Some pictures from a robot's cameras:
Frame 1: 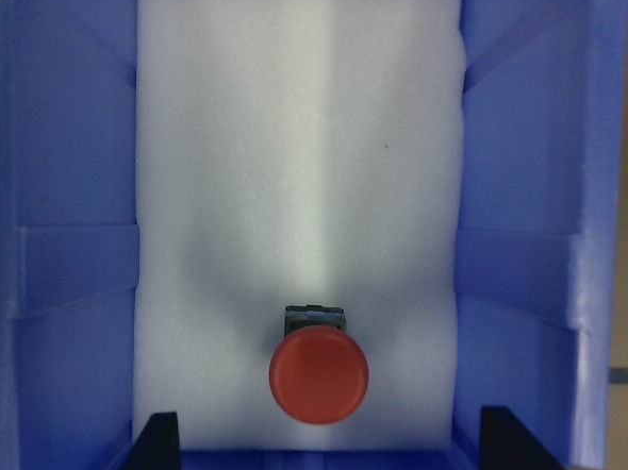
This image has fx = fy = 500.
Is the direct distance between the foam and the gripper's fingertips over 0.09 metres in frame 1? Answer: Yep
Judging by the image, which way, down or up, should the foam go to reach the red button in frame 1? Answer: down
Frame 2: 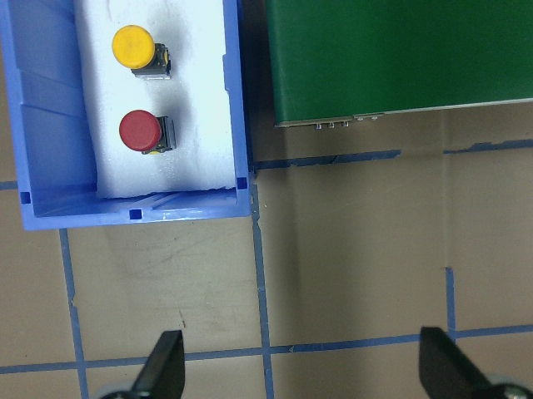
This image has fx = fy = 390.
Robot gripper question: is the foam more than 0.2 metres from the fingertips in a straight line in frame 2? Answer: Yep
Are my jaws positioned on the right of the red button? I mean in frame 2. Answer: Yep
